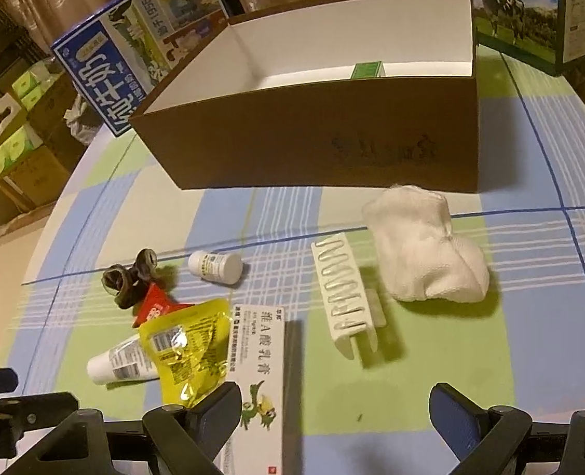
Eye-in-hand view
How far is pixel (321, 249) from where the picture was taken?
280 millimetres
Guess how far pixel (392, 369) is from the lens.
250 millimetres
depth of pixel (260, 235)
374 millimetres
How far away from the viewer does pixel (506, 401) sit?
206 millimetres
